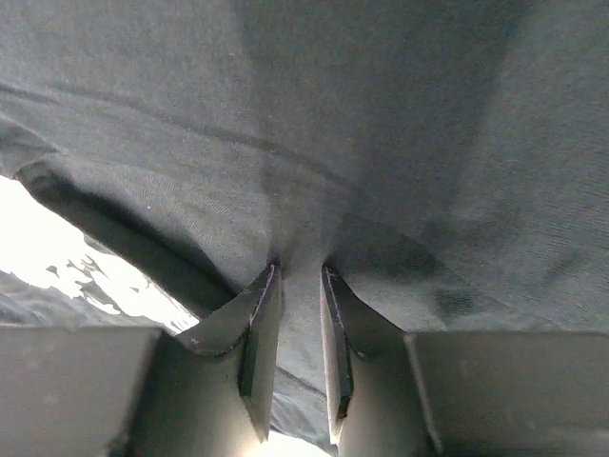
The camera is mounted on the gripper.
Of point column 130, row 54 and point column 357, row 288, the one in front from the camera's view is point column 130, row 54.
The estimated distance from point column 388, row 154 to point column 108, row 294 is 9 inches.
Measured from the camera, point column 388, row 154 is 4 inches away.
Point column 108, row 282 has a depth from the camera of 9 inches.
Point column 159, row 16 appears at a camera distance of 4 inches.
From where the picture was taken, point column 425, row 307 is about 6 inches away.
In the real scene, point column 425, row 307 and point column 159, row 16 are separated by 5 inches, point to point.
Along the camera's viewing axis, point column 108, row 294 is 10 inches out.
